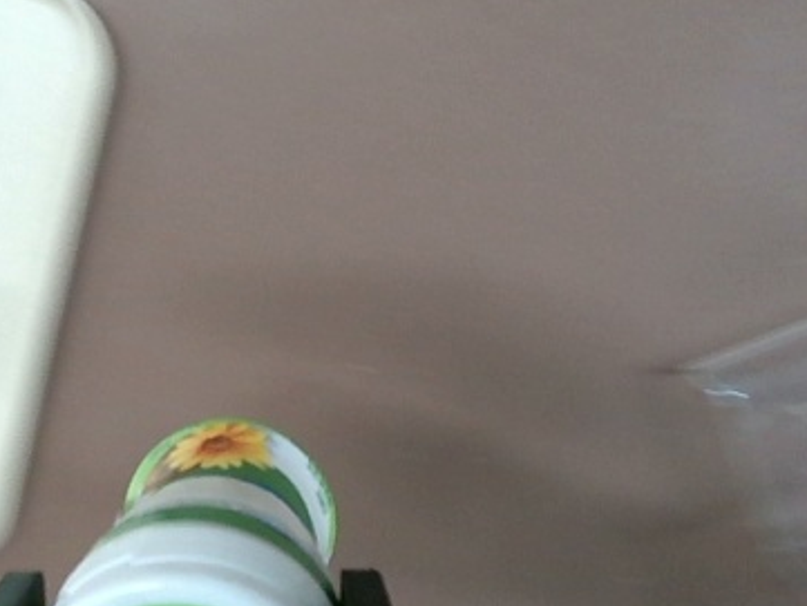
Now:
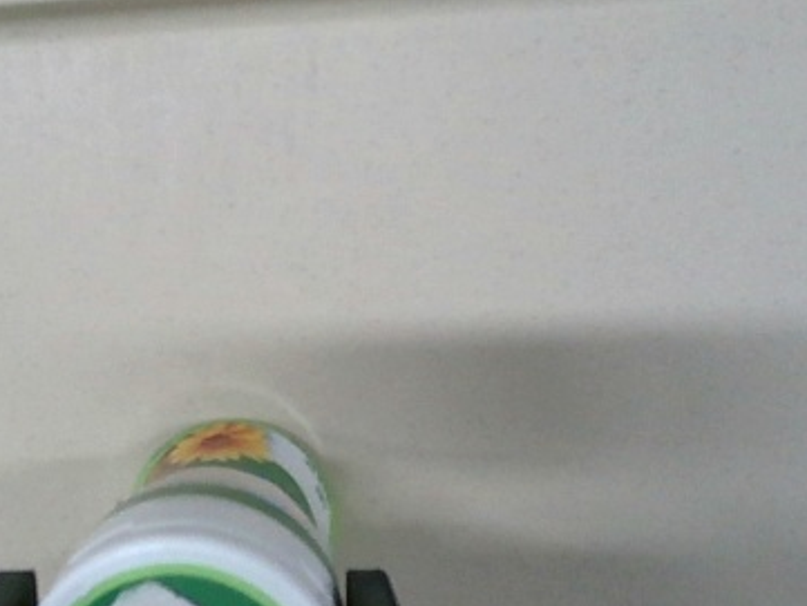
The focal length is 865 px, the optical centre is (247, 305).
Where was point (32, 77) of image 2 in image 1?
out of view
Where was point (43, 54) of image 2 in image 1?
out of view
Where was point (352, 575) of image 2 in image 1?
on the gripper
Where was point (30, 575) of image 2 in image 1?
on the gripper
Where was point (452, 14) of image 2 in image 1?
out of view
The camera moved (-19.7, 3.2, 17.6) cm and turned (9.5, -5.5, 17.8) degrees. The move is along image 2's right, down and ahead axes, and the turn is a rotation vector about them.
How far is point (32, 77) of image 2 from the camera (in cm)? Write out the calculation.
Match in image 1: out of view, so can't triangulate
Depth by eye ≈ 21.3 cm
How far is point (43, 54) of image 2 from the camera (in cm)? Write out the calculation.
Match in image 1: out of view, so can't triangulate
Depth by eye ≈ 21.2 cm
